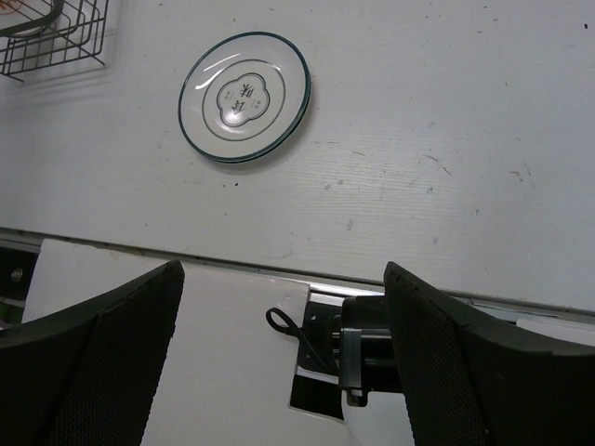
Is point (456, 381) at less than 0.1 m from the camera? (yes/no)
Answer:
yes
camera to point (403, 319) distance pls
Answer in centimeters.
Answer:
12.2
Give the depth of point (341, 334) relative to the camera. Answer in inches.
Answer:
9.9
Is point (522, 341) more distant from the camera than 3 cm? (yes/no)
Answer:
yes
